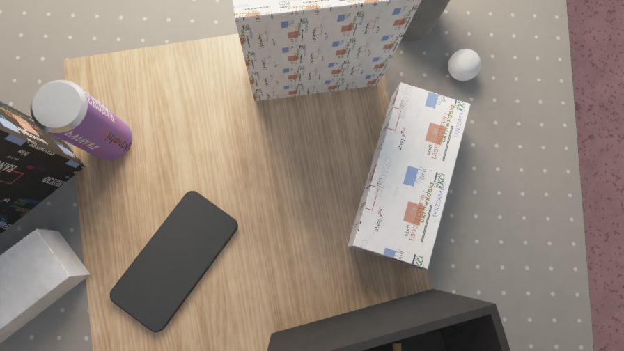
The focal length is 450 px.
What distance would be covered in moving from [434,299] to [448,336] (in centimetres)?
7.0

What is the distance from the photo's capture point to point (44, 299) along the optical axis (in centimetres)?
48.9

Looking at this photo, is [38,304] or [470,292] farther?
[470,292]

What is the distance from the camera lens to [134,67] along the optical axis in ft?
1.89

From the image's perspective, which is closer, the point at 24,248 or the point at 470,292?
the point at 24,248

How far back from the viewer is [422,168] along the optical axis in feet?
1.69

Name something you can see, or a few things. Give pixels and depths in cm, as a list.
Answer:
- ball (464, 65): 55.8 cm
- phone (173, 261): 52.9 cm
- box (409, 177): 51.1 cm
- can (80, 120): 42.8 cm

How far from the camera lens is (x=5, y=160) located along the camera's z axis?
1.403 feet

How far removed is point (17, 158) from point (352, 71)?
1.179 feet

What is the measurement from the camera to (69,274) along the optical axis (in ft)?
1.58

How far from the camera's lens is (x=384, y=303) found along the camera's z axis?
0.53m

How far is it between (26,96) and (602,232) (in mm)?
1316

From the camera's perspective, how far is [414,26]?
22.01 inches

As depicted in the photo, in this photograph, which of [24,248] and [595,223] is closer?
[24,248]

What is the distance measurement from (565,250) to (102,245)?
0.56 m

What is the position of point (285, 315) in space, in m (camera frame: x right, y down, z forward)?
(-0.032, 0.165, 0.532)

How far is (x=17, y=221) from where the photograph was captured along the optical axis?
0.54 metres

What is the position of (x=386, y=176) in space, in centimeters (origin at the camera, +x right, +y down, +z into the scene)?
(8.5, 0.1, 51.0)
